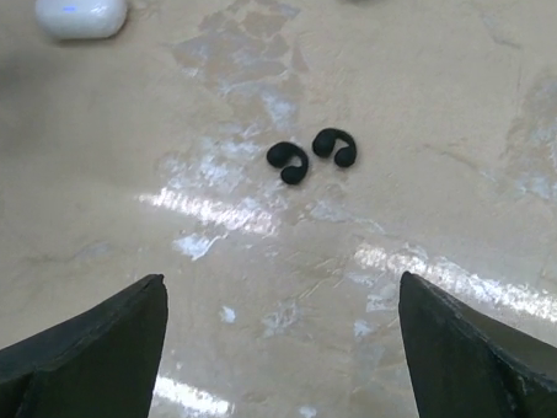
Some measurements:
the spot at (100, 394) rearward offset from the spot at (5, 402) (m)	0.031
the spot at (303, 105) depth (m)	0.307
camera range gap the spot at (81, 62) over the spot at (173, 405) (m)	0.078
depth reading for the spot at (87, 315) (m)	0.107
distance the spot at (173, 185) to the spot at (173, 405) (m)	0.133
